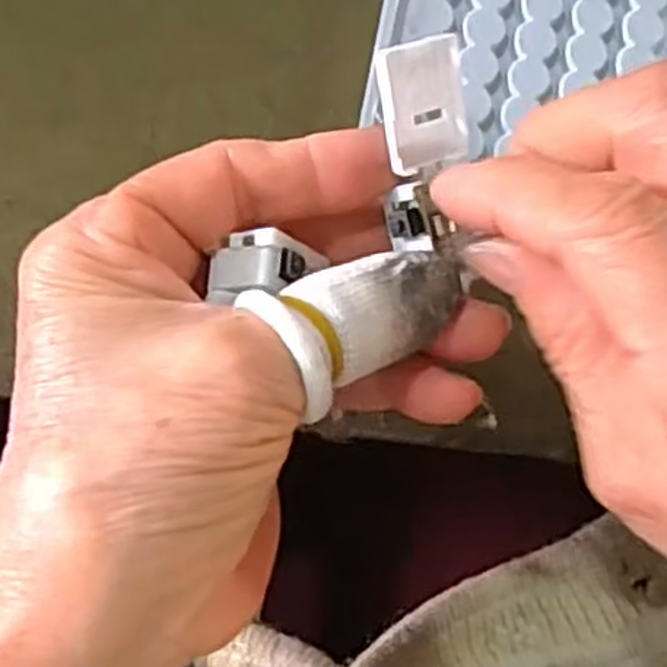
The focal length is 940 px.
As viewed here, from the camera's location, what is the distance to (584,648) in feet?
1.198

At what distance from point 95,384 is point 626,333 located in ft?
0.315

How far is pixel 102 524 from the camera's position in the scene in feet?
0.538

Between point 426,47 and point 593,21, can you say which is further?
point 593,21

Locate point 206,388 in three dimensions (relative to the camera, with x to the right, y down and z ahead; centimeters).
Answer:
(-2.3, 1.0, 17.1)

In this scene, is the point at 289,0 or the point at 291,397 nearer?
the point at 291,397

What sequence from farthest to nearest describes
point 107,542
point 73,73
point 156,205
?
point 73,73 → point 156,205 → point 107,542

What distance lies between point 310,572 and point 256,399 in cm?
27.0

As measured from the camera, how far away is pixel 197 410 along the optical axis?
0.170 meters

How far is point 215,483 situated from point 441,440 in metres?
0.121

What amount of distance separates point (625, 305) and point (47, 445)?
0.106 meters

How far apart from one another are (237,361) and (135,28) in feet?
0.481

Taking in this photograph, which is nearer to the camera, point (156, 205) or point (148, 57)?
point (156, 205)

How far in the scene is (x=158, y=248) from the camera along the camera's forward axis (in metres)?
0.194

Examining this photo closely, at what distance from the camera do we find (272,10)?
11.05 inches

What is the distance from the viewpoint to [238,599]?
0.639ft

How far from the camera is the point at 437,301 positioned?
0.202 meters

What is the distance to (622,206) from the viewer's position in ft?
0.544

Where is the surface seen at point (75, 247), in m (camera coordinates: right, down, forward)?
(-0.053, -0.018, 0.187)

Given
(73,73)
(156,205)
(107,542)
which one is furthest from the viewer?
(73,73)

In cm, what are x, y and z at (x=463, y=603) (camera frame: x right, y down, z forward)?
(4.6, 9.6, 34.2)

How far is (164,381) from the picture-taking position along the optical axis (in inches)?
6.76

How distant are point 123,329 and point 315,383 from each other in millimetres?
39
